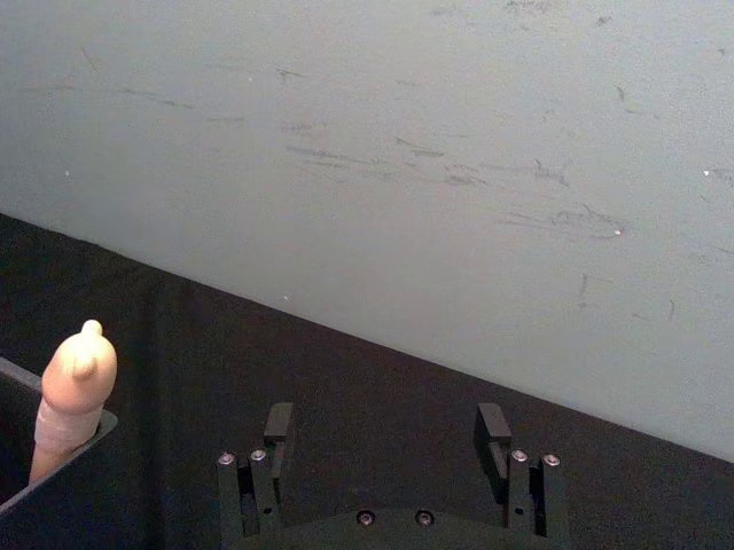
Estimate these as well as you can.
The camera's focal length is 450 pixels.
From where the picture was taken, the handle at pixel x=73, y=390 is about 11.6 centimetres away.
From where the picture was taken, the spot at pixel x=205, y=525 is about 25.7 centimetres away.
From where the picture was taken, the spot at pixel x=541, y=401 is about 36.7 centimetres away.
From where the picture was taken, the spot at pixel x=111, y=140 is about 46.1 centimetres away.
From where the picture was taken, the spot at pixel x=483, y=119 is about 32.9 centimetres away.
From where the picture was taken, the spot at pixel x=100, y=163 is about 47.7 centimetres away.
